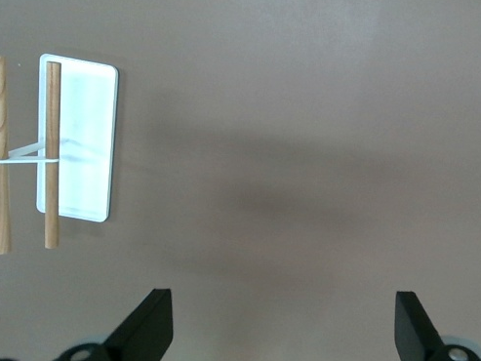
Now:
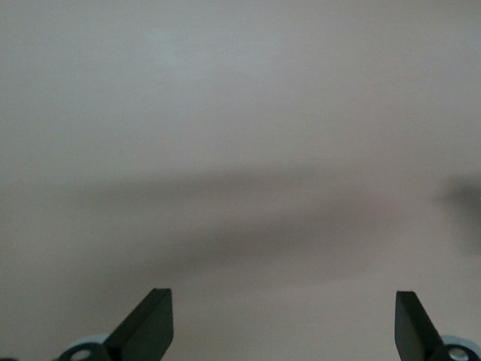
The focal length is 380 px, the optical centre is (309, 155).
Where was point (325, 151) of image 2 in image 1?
[459, 132]
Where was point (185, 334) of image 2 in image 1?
[289, 254]
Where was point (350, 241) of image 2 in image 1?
[455, 223]
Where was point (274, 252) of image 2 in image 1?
[383, 210]
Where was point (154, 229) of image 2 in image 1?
[290, 158]
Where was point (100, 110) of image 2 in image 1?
[276, 45]
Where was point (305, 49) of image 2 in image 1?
[471, 30]
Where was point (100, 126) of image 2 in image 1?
[272, 58]
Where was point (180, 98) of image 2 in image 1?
[345, 50]
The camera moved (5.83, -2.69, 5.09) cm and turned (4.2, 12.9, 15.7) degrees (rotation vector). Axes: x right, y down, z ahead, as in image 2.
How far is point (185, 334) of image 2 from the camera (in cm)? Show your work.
In image 1: (289, 254)
Lens distortion: small
With the camera's turn undone = (289, 254) rotated by (-4.2, -12.9, -15.7) degrees = (234, 302)
Parallax in x = 234 − 185 = 49 px
Pixels from centre = 234 − 309 = -75 px
Depth = (focal length × move right − pixels from centre × move ahead) ÷ parallax = (380 × 5.83 − (-75) × 5.09) ÷ 49 = (2215.4 − (-381.75)) ÷ 49 = 2597.15 ÷ 49 = 53.0 cm
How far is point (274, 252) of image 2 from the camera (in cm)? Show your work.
In image 1: (383, 210)
Lens distortion: small
With the camera's turn undone = (383, 210) rotated by (-4.2, -12.9, -15.7) degrees = (314, 227)
Parallax in x = 314 − 274 = 40 px
Pixels from centre = 314 − 309 = 5 px
Depth = (focal length × move right − pixels from centre × move ahead) ÷ parallax = (380 × 5.83 − 5 × 5.09) ÷ 40 = (2215.4 − 25.45) ÷ 40 = 2189.95 ÷ 40 = 54.7 cm
